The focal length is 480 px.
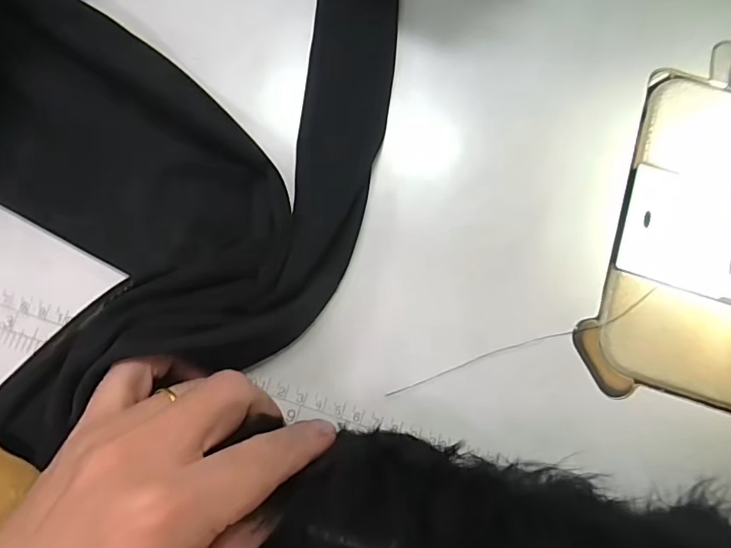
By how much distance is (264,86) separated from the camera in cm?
26.9

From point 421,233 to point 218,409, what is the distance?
136mm

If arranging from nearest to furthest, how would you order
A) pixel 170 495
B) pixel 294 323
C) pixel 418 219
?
pixel 170 495
pixel 294 323
pixel 418 219

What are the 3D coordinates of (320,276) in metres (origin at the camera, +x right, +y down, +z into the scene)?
(-0.023, 0.001, 0.240)

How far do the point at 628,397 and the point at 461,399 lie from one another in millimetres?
86

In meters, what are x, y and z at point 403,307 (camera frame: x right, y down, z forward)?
(0.020, 0.017, 0.255)

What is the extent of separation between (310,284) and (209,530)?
0.11 metres

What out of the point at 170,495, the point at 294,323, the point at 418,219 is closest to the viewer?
the point at 170,495

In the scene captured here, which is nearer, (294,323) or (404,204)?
(294,323)

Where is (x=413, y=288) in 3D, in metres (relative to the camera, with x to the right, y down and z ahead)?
(0.026, 0.007, 0.258)

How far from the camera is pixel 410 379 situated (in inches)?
9.83

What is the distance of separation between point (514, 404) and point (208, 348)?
15.4cm

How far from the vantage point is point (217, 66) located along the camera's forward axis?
27.1 cm

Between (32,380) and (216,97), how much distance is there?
0.562ft

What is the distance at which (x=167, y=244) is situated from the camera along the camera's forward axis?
246 millimetres

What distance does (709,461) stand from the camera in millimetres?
245

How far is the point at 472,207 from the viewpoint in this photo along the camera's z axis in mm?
268

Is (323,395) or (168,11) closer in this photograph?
(323,395)

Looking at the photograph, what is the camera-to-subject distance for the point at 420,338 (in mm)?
254

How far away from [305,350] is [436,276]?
3.12 inches

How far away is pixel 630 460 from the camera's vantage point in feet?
0.80

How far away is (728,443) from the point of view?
0.25 m
